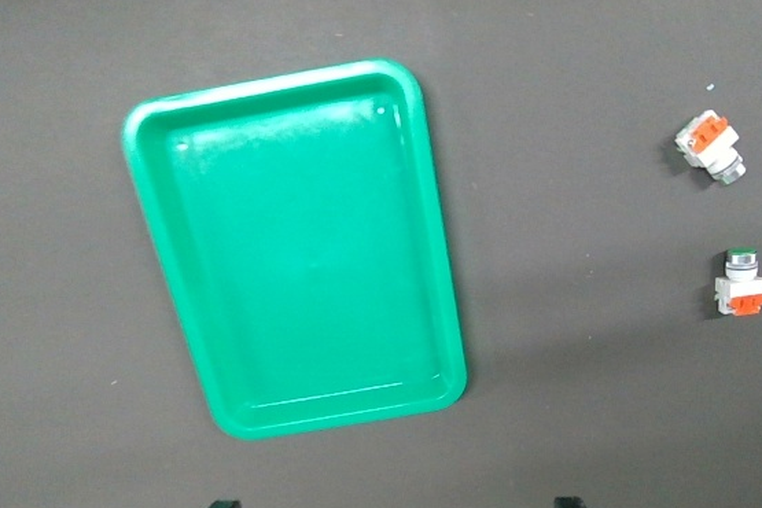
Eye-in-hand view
Prompt: From this photo, how wide is the green tray located at column 294, row 245? Tell me briefly.
Response: The real width of the green tray located at column 294, row 245 is roughly 27.0 cm.

